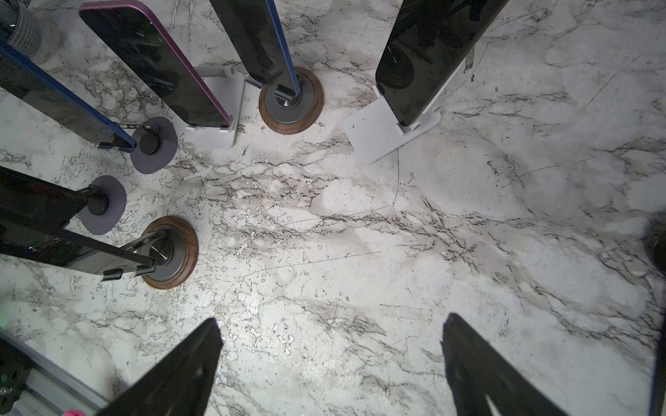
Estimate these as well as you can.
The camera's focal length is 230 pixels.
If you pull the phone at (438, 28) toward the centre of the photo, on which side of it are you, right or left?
left

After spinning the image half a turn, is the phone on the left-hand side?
yes

